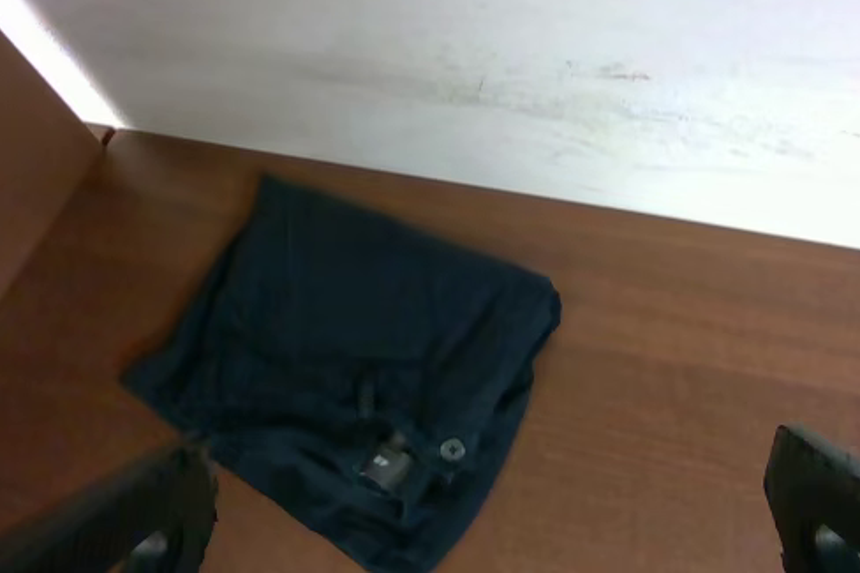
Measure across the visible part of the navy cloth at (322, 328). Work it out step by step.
Real span ≈ 30.1 cm
Endpoints: (221, 256), (504, 457)
Span in pixels = √((504 - 221)² + (457 - 256)²) = 347 px
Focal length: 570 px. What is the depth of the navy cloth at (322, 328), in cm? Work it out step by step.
Distance from the camera = focal length × real span / span in pixels = 570 × 30.1 / 347 = 49.4 cm
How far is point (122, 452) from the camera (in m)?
0.460
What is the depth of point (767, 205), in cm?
53.0
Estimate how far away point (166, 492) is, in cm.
8.1
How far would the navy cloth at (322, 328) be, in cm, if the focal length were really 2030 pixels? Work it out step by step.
Distance from the camera = focal length × real span / span in pixels = 2030 × 30.1 / 347 = 176.1 cm
